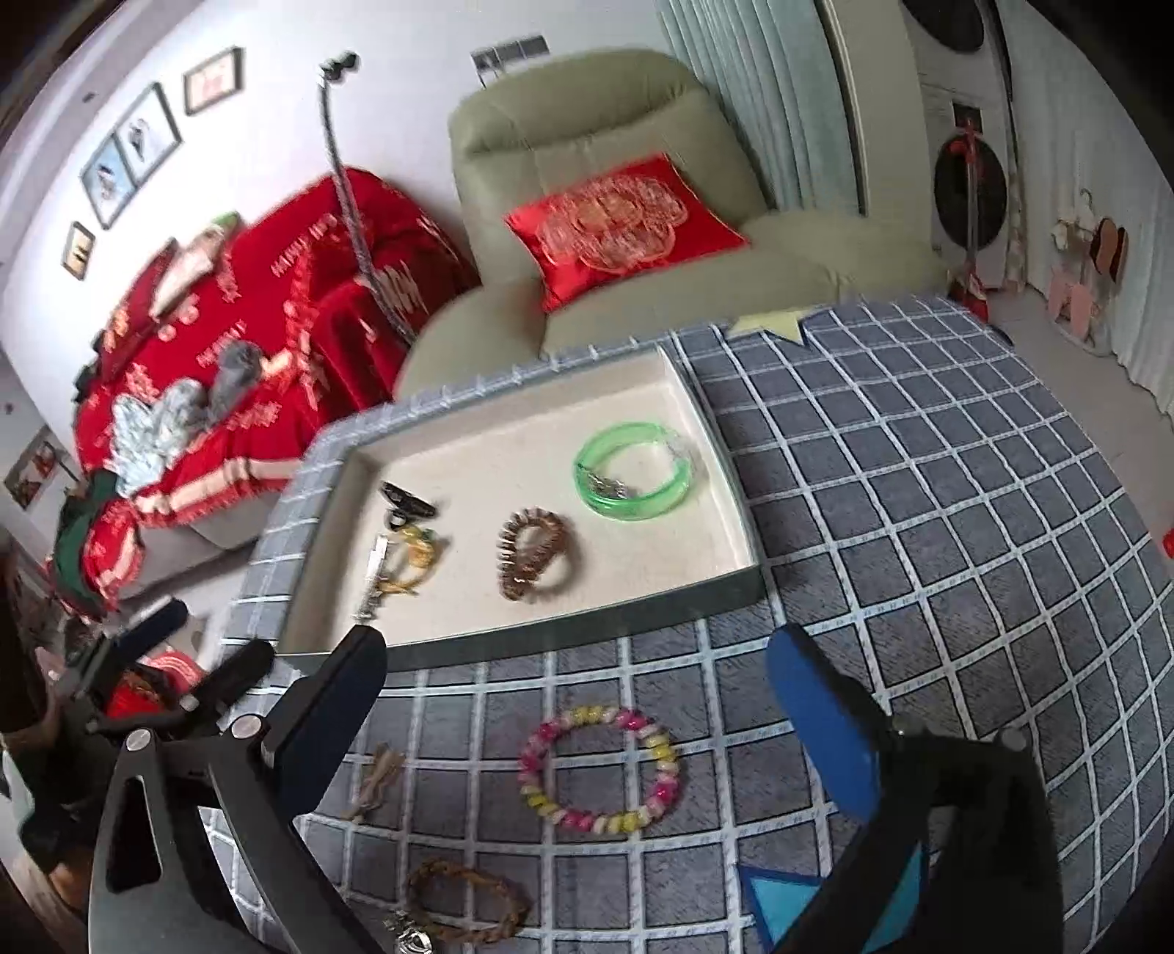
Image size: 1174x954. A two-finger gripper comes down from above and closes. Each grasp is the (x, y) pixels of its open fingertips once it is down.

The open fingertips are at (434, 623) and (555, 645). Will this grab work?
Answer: No

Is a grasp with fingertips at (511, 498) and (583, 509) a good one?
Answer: No

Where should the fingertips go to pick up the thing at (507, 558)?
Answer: [[493, 554], [576, 567]]

